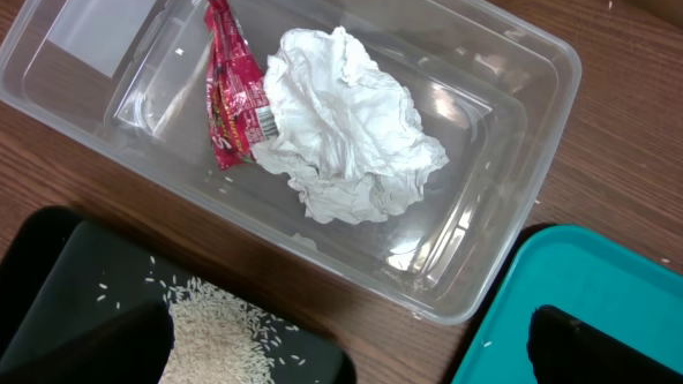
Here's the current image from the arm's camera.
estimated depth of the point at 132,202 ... 324 mm
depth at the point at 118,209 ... 324 mm
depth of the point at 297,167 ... 303 mm
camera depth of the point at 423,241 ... 313 mm
